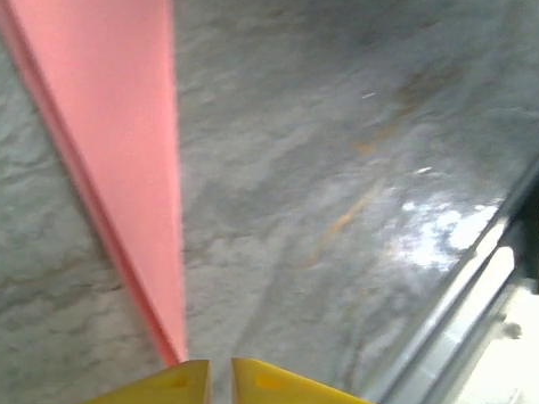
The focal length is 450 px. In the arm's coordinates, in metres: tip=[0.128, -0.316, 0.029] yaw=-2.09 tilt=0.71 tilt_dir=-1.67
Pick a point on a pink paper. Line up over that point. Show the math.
Pink paper: pixel (122, 113)
Going straight down, the gripper lands at: (171, 350)
Offset right in the picture ≈ -0.011 m
Offset up in the picture ≈ 0.055 m
Picture right, in the arm's axes = (cos(yaw), sin(yaw)) = (cos(-2.09), sin(-2.09)) = (-0.496, -0.868)
Picture up, in the arm's axes = (-sin(yaw), cos(yaw)) = (0.868, -0.496)
Move = offset right × picture right + offset up × picture up = -0.011 × (-0.496, -0.868) + 0.055 × (0.868, -0.496) = (0.053, -0.018) m
Goal = tip + move = (0.128, -0.316) + (0.053, -0.018) = (0.181, -0.334) m
Length of the move = √(0.053² + (-0.018)²) = 0.056 m
Already lined up (within 0.02 m)? 0.056 ≥ 0.02, so no
